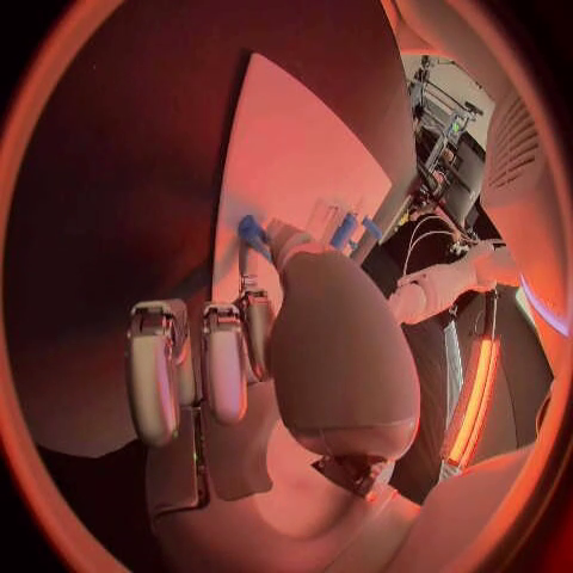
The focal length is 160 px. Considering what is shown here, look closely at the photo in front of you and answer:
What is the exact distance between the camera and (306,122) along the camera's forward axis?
8.9cm

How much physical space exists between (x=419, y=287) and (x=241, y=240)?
46.7cm

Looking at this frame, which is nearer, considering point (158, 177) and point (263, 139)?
point (158, 177)

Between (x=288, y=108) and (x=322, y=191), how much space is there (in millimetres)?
87

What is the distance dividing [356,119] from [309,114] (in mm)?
67

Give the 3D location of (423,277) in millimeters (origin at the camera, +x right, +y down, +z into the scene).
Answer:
(405, -19, 355)

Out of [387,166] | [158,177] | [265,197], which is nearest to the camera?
[158,177]

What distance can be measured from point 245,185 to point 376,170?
0.737 ft

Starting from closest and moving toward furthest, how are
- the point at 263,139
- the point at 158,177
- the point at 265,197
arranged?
the point at 158,177 → the point at 263,139 → the point at 265,197

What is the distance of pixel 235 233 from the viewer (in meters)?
0.114

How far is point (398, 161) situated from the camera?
0.243m

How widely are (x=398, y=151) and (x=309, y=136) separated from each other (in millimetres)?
252

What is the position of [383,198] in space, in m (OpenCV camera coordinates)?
(0.242, -0.166, 0.316)

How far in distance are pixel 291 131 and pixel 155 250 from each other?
0.107 meters

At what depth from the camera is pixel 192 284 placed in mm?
118

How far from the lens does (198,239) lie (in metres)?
0.098

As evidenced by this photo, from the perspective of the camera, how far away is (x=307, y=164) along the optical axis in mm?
116

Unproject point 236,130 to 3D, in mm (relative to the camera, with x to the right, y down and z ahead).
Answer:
(-24, -66, 68)

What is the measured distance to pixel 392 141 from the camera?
17.7cm

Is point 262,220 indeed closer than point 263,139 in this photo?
No

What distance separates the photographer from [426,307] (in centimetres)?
32.9

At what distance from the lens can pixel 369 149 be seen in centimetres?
15.7

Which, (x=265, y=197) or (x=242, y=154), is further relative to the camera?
(x=265, y=197)
